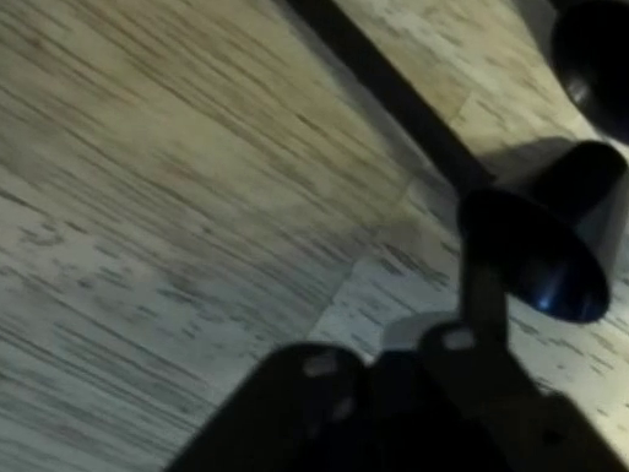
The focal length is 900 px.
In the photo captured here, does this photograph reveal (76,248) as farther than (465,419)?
Yes

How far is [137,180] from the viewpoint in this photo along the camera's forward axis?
0.175 metres

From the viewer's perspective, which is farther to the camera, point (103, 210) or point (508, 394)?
point (103, 210)

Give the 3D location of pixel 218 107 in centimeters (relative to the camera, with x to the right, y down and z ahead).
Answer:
(-1.8, -2.4, 17.4)

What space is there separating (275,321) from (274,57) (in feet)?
0.169

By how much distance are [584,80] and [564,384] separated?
2.58 inches

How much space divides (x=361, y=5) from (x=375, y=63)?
12 mm

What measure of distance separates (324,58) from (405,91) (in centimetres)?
1.7

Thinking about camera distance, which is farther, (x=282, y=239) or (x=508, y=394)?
(x=282, y=239)

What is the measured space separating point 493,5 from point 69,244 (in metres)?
0.093

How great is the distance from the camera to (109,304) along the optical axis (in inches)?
7.01

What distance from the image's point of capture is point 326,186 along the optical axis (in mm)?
178

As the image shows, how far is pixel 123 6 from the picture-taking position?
0.170 metres

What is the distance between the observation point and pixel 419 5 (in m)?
0.175

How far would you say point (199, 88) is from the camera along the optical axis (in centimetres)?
17.3

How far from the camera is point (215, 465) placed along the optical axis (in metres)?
0.103

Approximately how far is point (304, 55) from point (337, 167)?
0.022m

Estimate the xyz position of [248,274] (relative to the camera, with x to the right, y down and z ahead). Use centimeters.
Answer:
(-1.2, 0.7, 18.0)

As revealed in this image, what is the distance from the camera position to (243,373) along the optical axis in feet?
0.599

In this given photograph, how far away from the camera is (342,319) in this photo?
7.20 inches

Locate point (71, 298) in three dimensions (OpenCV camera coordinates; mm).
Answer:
(-44, 11, 177)
